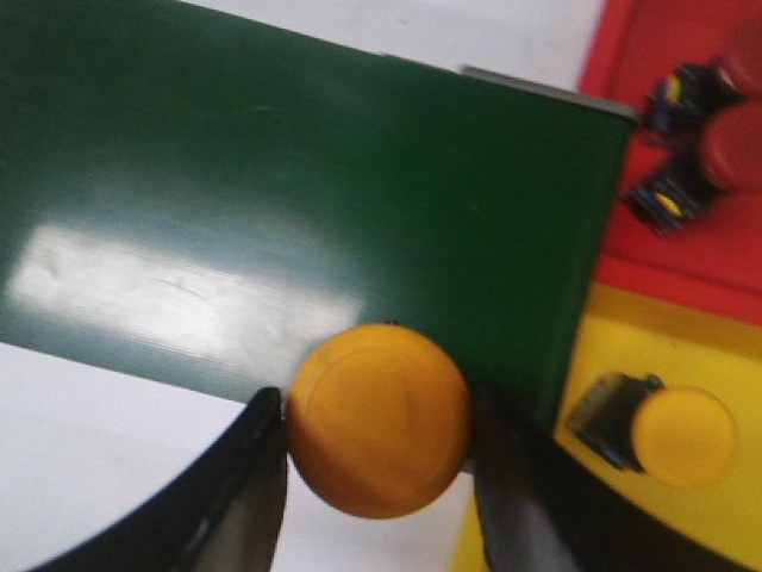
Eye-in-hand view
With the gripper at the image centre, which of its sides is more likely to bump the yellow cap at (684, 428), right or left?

right

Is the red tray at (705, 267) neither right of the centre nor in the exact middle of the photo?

no

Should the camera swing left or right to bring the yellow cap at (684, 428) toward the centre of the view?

right

